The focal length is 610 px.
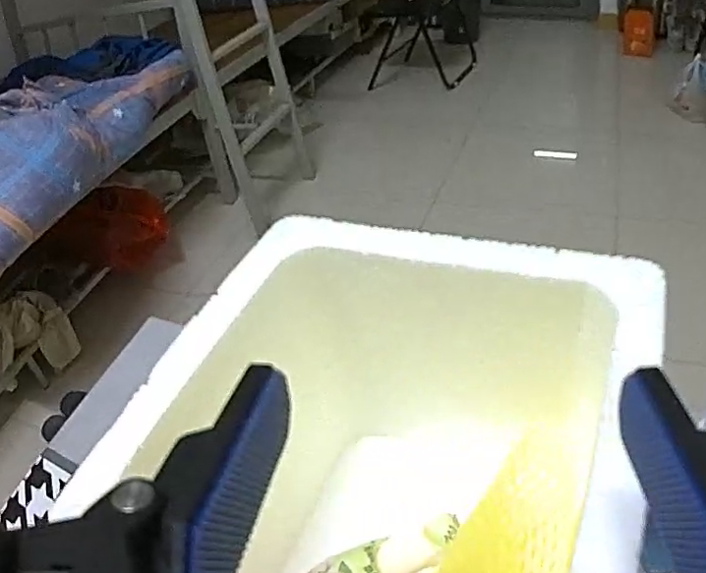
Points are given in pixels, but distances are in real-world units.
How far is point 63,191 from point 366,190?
1.13 meters

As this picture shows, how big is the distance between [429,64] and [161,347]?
281.2 cm

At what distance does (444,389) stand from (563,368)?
62 millimetres

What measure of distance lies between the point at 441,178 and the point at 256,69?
100.8cm

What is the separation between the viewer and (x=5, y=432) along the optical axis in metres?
1.44

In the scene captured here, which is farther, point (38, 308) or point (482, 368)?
point (38, 308)

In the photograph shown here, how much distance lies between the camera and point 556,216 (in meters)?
1.78

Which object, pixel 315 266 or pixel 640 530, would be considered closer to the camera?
pixel 640 530

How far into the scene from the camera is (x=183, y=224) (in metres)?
2.08

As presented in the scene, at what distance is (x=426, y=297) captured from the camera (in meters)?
0.25

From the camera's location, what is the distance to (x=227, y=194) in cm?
213.9

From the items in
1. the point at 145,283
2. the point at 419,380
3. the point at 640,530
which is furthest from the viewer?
the point at 145,283

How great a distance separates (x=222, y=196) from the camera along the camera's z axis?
214.7 centimetres

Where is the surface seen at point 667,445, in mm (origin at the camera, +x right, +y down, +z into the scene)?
(50, 28, 87)

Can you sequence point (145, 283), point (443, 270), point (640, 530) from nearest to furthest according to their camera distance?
point (640, 530) < point (443, 270) < point (145, 283)

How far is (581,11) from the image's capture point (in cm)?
323.2

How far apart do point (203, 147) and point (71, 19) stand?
744 millimetres

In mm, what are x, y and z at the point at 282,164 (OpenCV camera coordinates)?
(-281, -469, 2321)

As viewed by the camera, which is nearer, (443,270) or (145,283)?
(443,270)

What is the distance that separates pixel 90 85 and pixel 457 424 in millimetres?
1606

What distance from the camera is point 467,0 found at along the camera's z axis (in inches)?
115.72

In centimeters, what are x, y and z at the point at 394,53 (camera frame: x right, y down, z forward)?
(20.7, -127.4, 313.7)

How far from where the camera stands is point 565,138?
2.15 m
